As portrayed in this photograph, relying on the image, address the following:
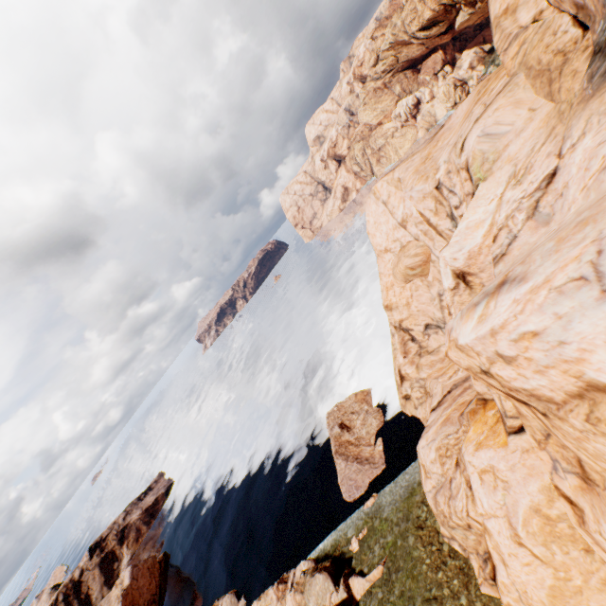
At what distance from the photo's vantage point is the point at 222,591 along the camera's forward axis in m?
41.0

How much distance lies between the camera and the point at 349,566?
26734mm

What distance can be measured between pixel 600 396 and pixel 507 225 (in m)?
8.67

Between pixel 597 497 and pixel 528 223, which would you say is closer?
pixel 597 497

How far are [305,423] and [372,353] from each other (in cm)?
1651

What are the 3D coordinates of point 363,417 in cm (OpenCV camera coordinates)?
(789, 1497, 3975)

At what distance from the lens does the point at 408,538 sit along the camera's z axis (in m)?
24.0

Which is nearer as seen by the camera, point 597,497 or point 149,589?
point 597,497

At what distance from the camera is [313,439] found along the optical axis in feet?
152

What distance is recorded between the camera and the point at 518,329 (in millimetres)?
6918

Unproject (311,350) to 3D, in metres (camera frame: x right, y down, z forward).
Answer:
(1.83, 10.86, 68.81)

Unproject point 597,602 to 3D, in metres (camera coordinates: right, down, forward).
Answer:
(11.36, 11.54, 11.67)

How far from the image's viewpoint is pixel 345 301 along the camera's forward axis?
234 ft

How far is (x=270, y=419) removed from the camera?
62.8 m

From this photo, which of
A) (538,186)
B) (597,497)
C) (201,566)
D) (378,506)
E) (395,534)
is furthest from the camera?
(201,566)

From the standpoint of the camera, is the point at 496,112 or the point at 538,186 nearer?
the point at 538,186

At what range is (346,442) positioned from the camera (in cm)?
3816

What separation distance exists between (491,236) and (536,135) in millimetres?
4754

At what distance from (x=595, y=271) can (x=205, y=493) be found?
77.1m

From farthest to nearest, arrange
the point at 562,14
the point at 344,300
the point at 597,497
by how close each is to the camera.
the point at 344,300
the point at 562,14
the point at 597,497

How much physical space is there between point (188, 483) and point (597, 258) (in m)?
92.2

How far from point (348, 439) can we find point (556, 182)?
35.1m

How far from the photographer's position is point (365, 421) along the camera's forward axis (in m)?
39.0
